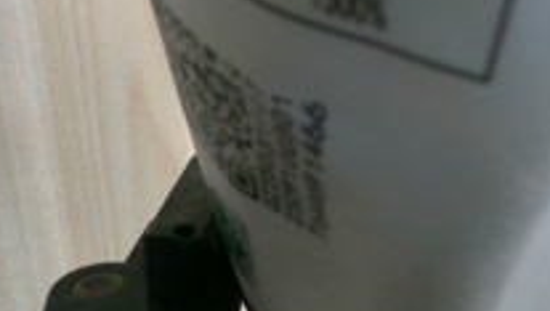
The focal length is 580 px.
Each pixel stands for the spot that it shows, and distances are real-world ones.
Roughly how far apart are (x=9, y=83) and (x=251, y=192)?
4.42 inches

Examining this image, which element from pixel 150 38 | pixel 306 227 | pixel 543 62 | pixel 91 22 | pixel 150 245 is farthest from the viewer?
pixel 150 38

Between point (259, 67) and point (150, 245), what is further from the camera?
point (150, 245)

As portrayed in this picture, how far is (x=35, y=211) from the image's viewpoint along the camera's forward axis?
0.508ft

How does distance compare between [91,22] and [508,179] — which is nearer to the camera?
[508,179]

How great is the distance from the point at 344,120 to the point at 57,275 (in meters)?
0.132

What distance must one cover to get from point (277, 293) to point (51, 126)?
11.0cm

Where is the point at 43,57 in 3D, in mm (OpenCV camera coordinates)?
(-61, -26, 159)

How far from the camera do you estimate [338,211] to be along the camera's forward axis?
0.055m

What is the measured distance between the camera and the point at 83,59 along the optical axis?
0.170 m

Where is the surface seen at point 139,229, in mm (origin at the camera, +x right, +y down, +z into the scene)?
(-42, 23, 185)

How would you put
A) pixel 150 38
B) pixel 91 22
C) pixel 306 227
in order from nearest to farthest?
1. pixel 306 227
2. pixel 91 22
3. pixel 150 38

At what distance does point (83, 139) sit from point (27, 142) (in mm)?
18

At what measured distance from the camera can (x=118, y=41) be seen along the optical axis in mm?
182

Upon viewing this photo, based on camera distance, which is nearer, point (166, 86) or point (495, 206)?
point (495, 206)

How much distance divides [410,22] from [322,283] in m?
0.033

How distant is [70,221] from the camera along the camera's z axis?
163 millimetres

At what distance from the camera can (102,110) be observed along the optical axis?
175mm

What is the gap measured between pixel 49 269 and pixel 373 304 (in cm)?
11.9

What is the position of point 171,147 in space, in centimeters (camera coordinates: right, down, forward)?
(-3.5, -0.3, 19.9)

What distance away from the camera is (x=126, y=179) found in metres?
0.182

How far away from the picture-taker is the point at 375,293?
0.060m

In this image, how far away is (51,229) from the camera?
0.159 meters
